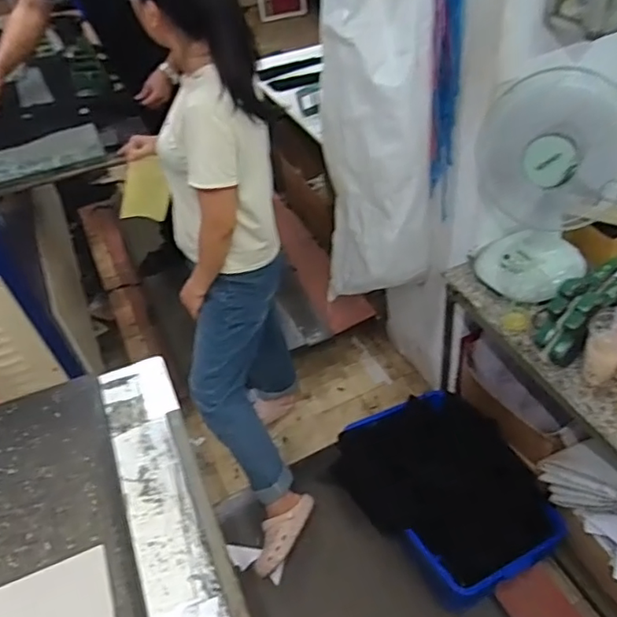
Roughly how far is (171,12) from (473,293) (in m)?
0.955

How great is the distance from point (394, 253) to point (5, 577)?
1199 millimetres

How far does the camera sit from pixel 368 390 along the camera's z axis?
215.4cm

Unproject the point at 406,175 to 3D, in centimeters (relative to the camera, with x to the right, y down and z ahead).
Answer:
(25.2, -33.7, 143.6)

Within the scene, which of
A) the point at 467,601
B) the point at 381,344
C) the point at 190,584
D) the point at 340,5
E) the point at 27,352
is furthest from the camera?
the point at 381,344

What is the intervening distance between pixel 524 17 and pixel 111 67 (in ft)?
4.903

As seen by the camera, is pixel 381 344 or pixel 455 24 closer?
pixel 455 24

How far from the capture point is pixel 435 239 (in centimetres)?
172.9

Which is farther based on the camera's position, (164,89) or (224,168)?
(164,89)

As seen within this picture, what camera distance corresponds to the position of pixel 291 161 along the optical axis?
106.81 inches

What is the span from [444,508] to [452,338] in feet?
1.889

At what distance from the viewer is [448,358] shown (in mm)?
1853

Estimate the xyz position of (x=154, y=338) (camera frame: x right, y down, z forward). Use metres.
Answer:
(-0.641, 0.132, 2.430)

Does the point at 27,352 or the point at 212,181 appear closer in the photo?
the point at 212,181

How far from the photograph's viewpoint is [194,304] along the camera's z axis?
1539 mm

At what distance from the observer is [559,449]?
1.496m

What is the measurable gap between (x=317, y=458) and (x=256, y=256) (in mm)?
678

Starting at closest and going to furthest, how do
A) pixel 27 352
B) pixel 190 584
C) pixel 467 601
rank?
pixel 190 584 < pixel 467 601 < pixel 27 352

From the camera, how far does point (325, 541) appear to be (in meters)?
1.542

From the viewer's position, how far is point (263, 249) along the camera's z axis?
59.94 inches

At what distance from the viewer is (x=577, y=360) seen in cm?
123.7

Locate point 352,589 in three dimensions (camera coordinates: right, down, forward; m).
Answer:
(0.116, 0.738, 1.439)

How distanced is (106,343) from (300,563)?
4.599 feet
